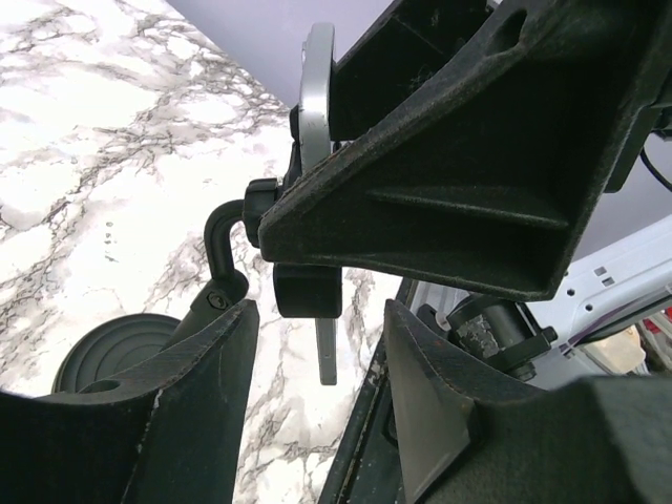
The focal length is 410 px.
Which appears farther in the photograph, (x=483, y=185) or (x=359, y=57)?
(x=359, y=57)

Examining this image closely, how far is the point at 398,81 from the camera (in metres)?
0.165

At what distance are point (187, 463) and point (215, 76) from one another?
592mm

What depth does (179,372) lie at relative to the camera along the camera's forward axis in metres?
0.083

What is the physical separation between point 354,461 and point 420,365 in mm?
315

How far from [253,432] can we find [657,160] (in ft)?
1.958

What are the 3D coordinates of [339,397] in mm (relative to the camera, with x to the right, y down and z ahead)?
(0, 132, 386)

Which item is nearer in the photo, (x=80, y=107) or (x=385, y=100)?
(x=385, y=100)

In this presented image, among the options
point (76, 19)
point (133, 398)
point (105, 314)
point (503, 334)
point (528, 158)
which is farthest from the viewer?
point (76, 19)

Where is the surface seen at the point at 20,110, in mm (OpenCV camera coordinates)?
(-284, -130, 362)

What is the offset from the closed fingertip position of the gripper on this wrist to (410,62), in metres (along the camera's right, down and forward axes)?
(0.034, -0.095, 0.011)

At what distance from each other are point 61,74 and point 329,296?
0.436 metres

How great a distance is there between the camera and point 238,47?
638 millimetres

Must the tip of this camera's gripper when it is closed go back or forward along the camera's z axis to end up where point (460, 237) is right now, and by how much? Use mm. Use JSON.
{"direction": "back", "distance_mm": 37}

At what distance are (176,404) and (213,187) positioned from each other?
40.2 cm

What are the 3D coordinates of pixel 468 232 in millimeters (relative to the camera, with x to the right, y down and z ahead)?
(35, -7, 111)

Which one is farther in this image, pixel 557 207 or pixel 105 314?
pixel 105 314

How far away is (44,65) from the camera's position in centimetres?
40.7

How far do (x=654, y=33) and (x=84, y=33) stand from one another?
57.3 cm

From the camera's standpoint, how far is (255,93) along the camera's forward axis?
60.6 centimetres

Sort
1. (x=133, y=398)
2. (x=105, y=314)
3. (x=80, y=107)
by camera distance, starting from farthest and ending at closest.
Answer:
1. (x=80, y=107)
2. (x=105, y=314)
3. (x=133, y=398)

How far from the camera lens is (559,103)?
3.43 inches

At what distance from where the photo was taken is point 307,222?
11.1 cm

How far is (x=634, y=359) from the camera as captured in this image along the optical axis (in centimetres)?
71.9

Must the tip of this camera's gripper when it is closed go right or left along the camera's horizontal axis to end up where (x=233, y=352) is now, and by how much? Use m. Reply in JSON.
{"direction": "left", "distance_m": 0.022}

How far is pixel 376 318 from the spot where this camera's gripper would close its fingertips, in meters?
0.337

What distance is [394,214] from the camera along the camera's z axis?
0.355 feet
